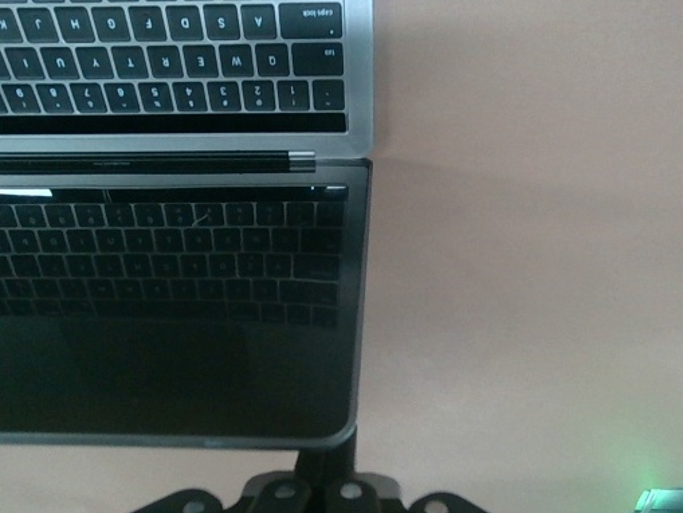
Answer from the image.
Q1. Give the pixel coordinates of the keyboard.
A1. column 150, row 47

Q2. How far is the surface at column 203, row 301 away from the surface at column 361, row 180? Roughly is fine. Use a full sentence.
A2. A string stretched from the surface at column 203, row 301 to the surface at column 361, row 180 would measure 12 cm.

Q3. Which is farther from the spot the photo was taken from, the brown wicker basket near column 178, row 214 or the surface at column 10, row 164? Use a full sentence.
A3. No brown wicker basket in view, so I can't say.

